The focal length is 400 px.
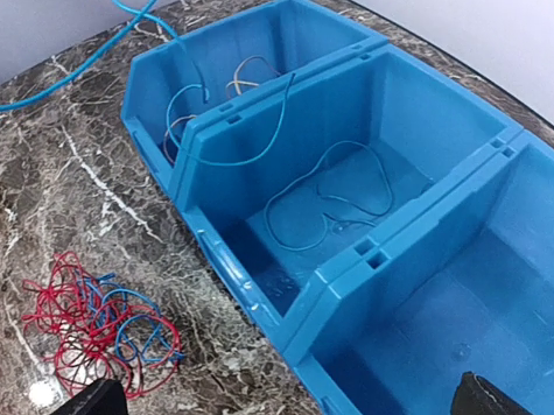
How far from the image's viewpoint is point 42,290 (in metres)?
0.34

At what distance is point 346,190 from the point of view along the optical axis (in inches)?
15.01

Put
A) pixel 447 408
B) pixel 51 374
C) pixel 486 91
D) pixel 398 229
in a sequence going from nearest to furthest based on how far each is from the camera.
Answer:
pixel 398 229, pixel 447 408, pixel 51 374, pixel 486 91

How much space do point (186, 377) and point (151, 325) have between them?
0.184ft

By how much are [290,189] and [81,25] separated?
0.62 m

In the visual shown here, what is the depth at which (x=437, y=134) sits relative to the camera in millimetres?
339

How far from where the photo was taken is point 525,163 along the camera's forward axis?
266 mm

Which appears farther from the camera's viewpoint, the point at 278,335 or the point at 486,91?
the point at 486,91

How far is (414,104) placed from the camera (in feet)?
1.14

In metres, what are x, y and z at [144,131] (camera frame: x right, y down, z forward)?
(-0.133, -0.076, 0.380)

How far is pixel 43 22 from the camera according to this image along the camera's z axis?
2.092ft

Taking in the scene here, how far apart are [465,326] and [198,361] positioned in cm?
21.5

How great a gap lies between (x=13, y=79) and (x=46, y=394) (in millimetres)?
607

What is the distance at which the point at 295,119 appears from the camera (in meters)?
0.33

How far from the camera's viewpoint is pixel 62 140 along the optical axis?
1.582ft

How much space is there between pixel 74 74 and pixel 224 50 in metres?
0.32

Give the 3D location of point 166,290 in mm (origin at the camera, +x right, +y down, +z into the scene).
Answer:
(-97, 73, 337)

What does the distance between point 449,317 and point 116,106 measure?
48.0cm

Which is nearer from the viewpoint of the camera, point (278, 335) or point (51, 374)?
point (278, 335)

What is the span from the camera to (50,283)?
34.8 centimetres

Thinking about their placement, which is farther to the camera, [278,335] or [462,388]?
[278,335]

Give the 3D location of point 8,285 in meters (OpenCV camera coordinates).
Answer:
(-0.282, 0.082, 0.351)

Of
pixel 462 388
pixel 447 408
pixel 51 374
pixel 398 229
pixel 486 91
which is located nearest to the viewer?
pixel 462 388
